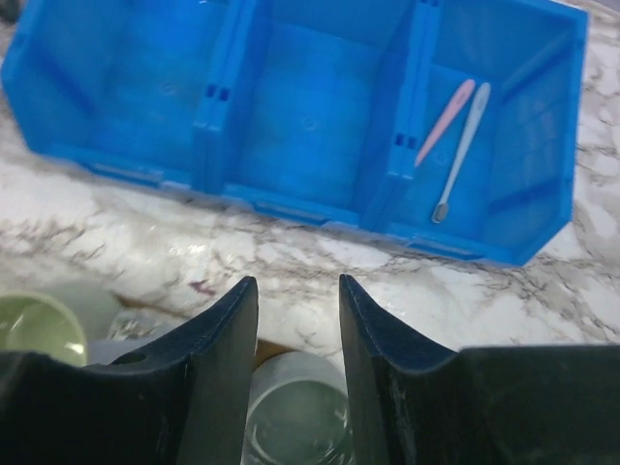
Q1. I need to know if the blue bin near [310, 126] is closer than 0.2 m to the camera.
A1. nope

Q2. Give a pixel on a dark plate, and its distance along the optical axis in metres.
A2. I don't see any dark plate in this image.

Q3. Give the depth of the point at [282, 58] relative to the camera. Give it in metres.
A3. The range from the camera to the point at [282, 58] is 0.418 m.

Q4. What's the camera depth reading for the point at [323, 439], in metres?
A4. The camera sees the point at [323, 439] at a depth of 0.338 m.

